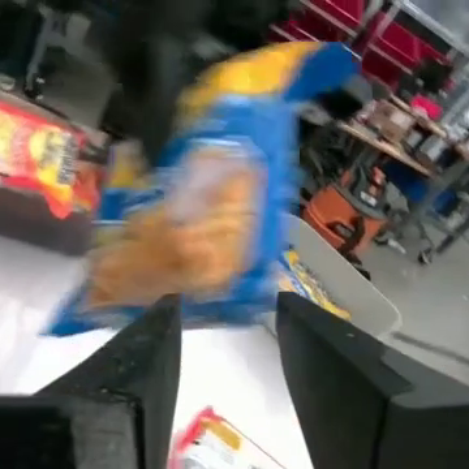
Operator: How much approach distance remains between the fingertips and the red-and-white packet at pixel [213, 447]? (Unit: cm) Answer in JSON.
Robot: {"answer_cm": 13.9}
